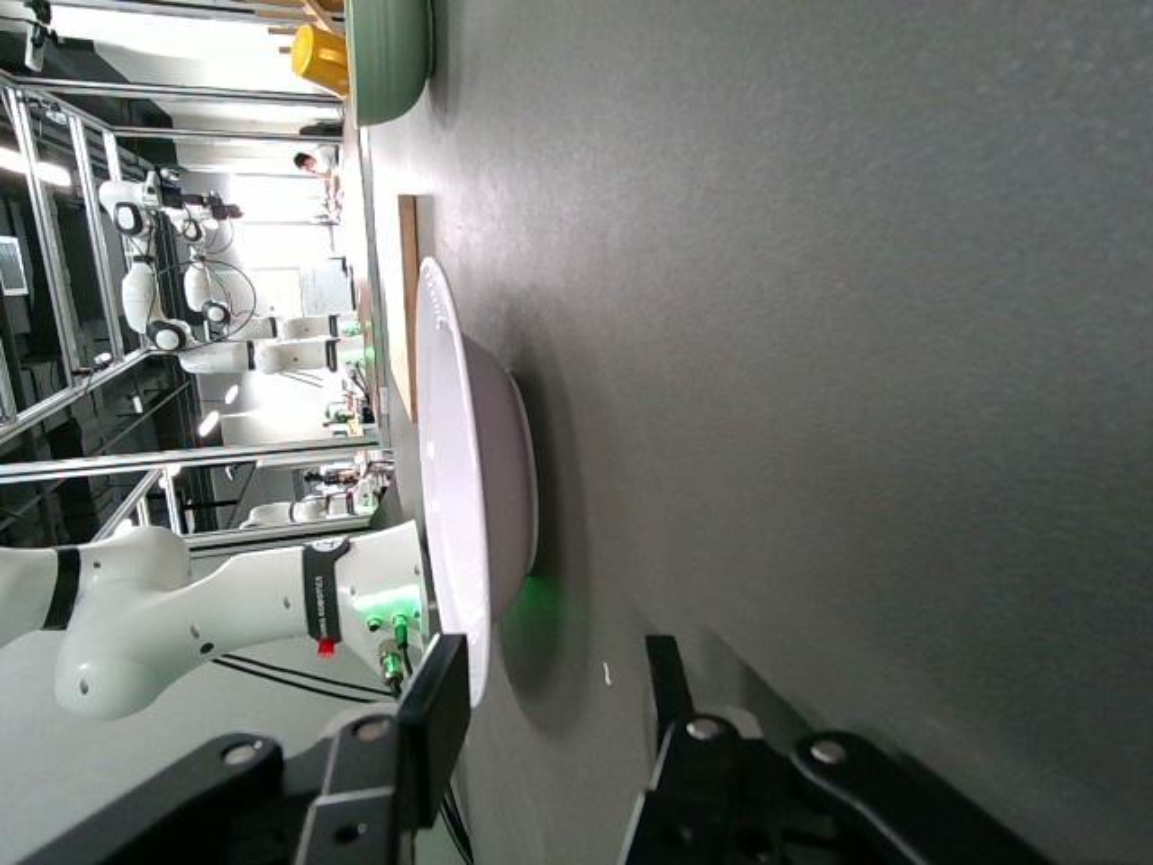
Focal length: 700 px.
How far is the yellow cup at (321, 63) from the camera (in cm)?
86.5
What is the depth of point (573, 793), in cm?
28.8
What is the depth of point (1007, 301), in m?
0.083
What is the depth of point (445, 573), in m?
0.407
